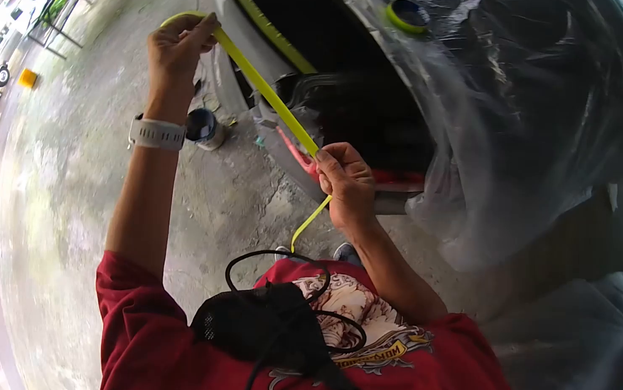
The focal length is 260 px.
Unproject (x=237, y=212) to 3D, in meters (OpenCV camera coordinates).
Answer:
(-0.439, 0.103, 1.494)

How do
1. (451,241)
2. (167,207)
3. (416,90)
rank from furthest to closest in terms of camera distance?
(451,241) → (416,90) → (167,207)

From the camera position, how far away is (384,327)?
0.981ft

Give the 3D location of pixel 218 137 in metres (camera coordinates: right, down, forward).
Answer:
(-0.543, -0.342, 1.439)

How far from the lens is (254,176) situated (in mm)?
1502

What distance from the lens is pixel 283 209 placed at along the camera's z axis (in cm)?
148.2

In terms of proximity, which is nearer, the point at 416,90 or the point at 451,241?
the point at 416,90

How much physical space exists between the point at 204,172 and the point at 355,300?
1.395 meters

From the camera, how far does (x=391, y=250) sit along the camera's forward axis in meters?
0.363

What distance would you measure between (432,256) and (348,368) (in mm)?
1459

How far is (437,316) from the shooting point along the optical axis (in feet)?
1.153

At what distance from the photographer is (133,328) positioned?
198mm

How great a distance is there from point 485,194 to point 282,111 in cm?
63.7

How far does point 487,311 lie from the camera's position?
3.946ft

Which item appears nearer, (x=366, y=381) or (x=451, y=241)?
(x=366, y=381)

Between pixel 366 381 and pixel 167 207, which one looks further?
pixel 167 207

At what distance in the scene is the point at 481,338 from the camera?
0.924 feet

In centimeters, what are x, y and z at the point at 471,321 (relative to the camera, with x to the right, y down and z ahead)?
(25.1, 19.3, 31.2)

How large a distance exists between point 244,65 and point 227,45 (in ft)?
0.112

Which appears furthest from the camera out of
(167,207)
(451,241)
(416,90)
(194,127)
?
(194,127)

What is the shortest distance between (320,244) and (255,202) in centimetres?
44.3

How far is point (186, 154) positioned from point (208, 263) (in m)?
0.712

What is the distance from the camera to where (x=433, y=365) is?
21.0 cm
